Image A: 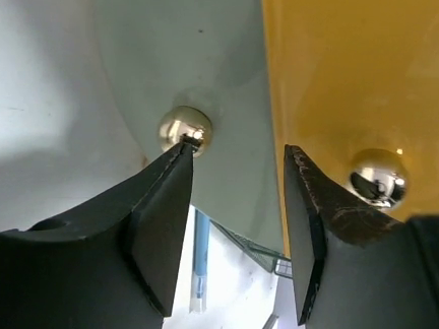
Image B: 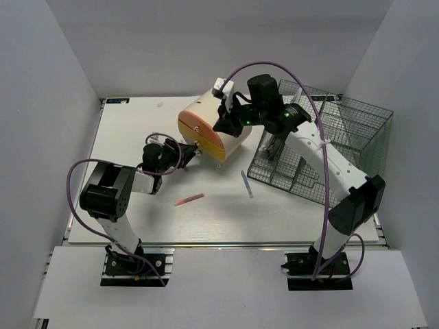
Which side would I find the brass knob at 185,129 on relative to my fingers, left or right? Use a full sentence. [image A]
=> With respect to the fingers, the brass knob at 185,129 is located on the left.
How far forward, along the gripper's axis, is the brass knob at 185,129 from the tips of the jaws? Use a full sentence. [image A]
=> Ignoring sideways offset, the brass knob at 185,129 is ahead of the fingertips along the tool axis by 1.3 centimetres.
